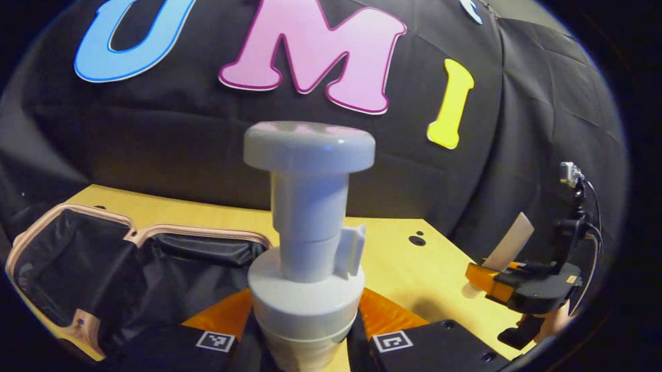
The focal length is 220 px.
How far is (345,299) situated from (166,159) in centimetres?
49.4

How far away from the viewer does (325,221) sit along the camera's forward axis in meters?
0.07

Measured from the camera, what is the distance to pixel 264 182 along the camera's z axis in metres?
0.48

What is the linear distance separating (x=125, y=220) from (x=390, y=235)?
63.3 cm

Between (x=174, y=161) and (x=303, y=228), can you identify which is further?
(x=174, y=161)

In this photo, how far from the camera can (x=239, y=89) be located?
34.2 cm

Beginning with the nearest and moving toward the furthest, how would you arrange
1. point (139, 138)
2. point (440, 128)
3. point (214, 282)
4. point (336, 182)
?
1. point (336, 182)
2. point (214, 282)
3. point (139, 138)
4. point (440, 128)

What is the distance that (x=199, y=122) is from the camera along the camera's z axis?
351 mm

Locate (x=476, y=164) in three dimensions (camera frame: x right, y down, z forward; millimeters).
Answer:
(550, -87, 679)

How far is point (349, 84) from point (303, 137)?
0.42m

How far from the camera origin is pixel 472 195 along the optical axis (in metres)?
0.75

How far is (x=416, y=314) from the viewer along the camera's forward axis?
0.31m

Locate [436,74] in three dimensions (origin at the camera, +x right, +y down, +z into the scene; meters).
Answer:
(0.296, -0.337, 0.463)

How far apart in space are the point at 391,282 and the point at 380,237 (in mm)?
177

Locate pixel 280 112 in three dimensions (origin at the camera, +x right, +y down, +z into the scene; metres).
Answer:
(-0.096, -0.165, 0.395)

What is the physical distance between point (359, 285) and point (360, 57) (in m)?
0.47

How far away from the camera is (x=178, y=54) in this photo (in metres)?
0.26

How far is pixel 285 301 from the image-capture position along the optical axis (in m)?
0.07

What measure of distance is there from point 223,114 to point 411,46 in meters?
0.48

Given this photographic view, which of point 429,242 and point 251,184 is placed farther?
point 429,242

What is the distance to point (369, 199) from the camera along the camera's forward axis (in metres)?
0.60

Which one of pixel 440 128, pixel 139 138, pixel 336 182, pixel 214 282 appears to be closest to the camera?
pixel 336 182

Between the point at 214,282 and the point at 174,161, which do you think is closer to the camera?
the point at 214,282
